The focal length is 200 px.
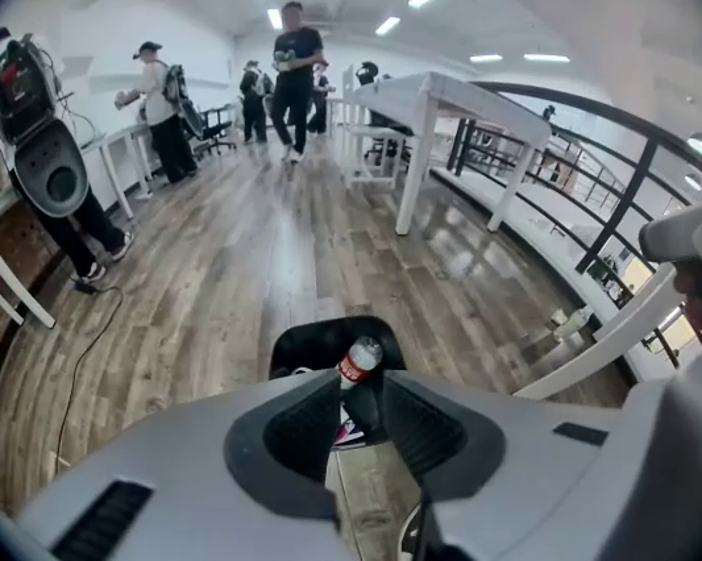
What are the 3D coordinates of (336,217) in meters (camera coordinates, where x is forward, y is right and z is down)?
(1.172, -0.089, -0.377)

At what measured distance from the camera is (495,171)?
2.099 m

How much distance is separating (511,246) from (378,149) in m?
2.093

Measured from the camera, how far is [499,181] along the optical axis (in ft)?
4.198

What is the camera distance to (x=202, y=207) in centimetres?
127.4

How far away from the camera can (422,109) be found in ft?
1.984

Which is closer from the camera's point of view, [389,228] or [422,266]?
[422,266]

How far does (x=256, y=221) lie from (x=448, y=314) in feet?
3.718

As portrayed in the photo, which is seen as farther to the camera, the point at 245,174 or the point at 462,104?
the point at 245,174

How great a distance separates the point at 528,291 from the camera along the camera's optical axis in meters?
0.805

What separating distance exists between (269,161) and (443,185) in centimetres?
198.1

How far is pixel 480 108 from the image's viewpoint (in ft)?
1.917

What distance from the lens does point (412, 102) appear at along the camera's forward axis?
635mm

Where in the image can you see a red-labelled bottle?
(361, 362)

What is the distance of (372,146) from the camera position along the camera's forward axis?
245.9cm

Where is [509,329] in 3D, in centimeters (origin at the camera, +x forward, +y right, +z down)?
(65.8, 63.0, 20.2)

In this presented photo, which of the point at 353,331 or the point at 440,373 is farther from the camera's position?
the point at 440,373

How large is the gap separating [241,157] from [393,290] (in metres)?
2.859
